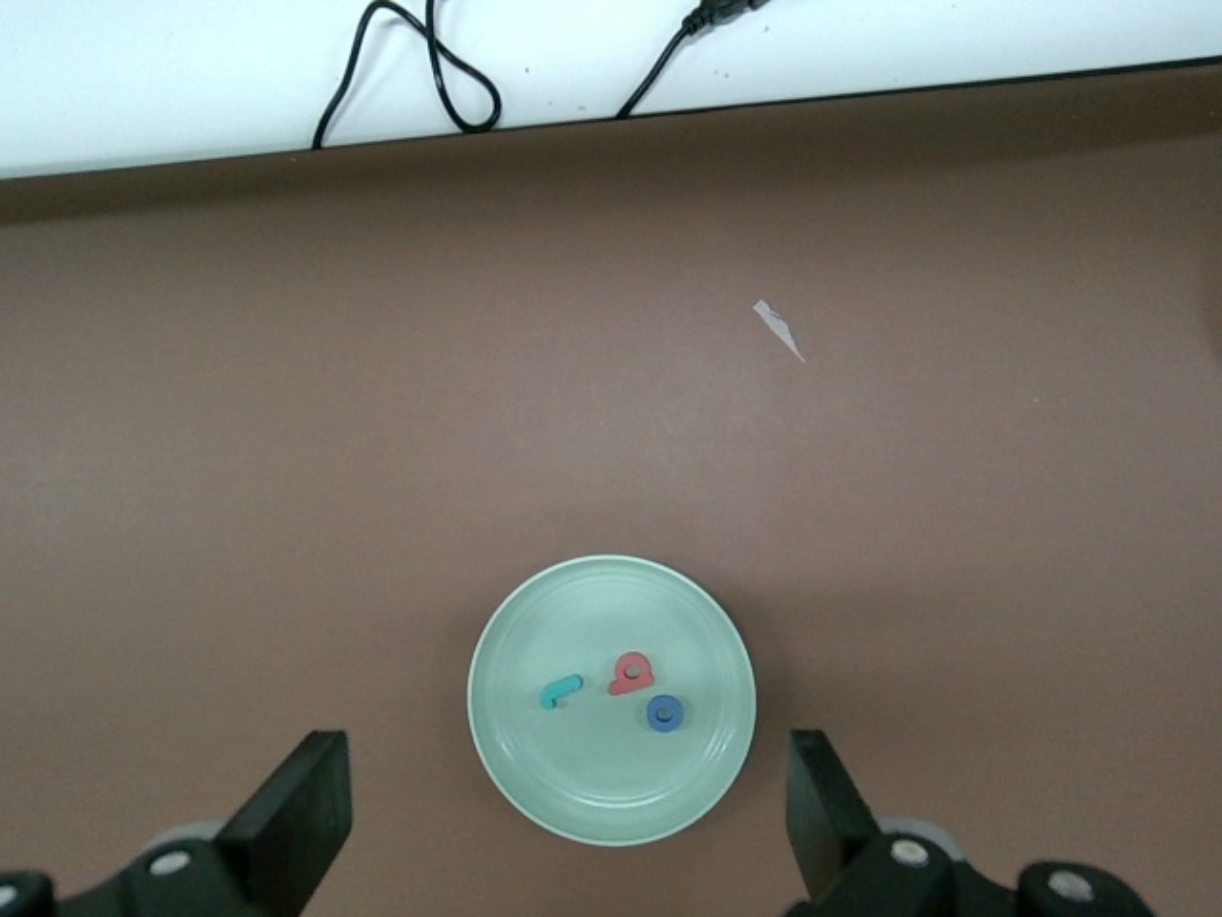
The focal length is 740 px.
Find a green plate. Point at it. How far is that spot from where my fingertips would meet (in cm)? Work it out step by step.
Where the fingertips would meet: pixel (570, 746), depth: about 16.4 cm
Green plate: pixel (587, 768), depth: about 52.1 cm
Ahead = object depth - fingertip depth = 52.1 - 16.4 = 35.7 cm
Right of the fingertips: about -1.1 cm
Down from the fingertips: about 15.1 cm
Distance = sqrt(ahead^2 + right^2 + down^2) = sqrt(35.7^2 + (-1.1)^2 + 15.1^2) = 38.8 cm
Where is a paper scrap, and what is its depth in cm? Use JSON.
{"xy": [766, 314], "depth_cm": 52.7}
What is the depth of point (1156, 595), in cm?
49.6
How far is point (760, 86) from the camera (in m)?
0.540
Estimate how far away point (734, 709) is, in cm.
50.6
